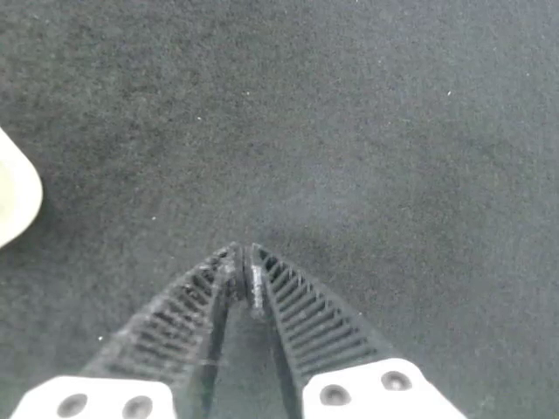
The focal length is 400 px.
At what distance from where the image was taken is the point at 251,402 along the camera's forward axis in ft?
0.471

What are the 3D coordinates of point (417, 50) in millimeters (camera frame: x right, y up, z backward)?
(66, 71, -185)

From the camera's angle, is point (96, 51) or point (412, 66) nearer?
point (96, 51)

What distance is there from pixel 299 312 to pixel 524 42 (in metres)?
0.190

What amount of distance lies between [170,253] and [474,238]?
12.8cm

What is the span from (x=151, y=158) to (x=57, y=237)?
0.043 metres

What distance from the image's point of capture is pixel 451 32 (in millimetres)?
191

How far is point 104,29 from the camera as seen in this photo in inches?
6.23

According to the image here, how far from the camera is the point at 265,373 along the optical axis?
14.6 centimetres

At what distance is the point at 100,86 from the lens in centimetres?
15.4

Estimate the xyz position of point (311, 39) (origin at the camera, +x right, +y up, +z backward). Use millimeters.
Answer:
(16, 72, -175)

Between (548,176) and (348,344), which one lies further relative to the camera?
(548,176)

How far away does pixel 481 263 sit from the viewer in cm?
17.2

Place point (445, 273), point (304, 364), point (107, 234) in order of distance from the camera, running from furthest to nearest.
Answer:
1. point (445, 273)
2. point (107, 234)
3. point (304, 364)

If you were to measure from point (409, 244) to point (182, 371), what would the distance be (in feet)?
0.384

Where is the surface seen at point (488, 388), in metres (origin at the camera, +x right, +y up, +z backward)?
(0.087, -0.076, -0.162)

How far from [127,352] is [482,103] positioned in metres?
0.183

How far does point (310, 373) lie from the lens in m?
0.080

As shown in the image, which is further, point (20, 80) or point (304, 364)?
point (20, 80)

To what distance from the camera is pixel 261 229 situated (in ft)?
0.512

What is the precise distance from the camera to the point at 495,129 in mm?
186

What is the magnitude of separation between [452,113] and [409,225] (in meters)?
0.058

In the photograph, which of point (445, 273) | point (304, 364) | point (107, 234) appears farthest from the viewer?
point (445, 273)
